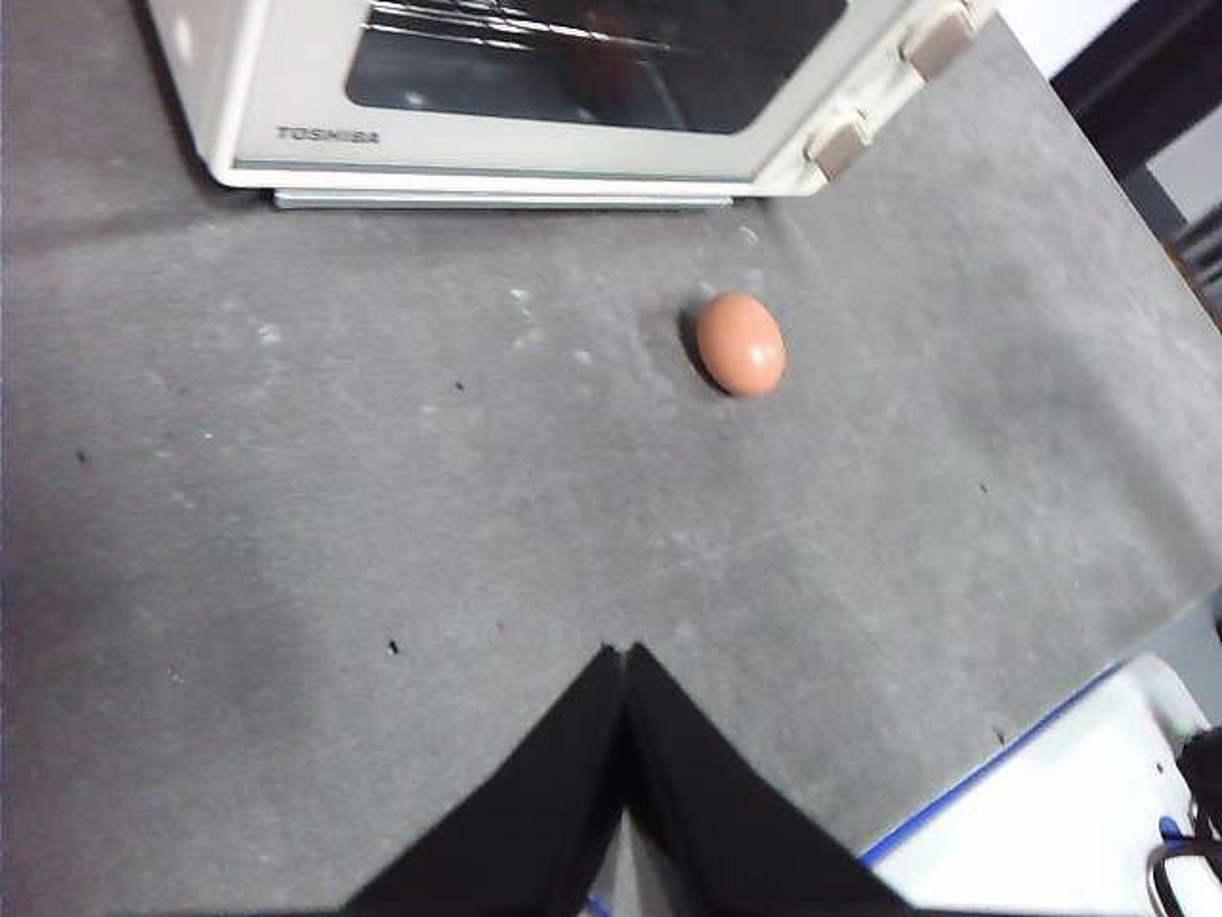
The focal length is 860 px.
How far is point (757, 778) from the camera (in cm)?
8.2
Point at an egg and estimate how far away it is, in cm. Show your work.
Position in the image: (739, 342)
Edge pixels: (741, 293), (741, 394)
Apparent size = 394 - 293 = 101 px
Actual size ≈ 5.5 cm
Depth = focal length × actual size / apparent size = 860 × 5.5 / 101 = 46.8 cm
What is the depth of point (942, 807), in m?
0.414
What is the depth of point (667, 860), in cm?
8.2
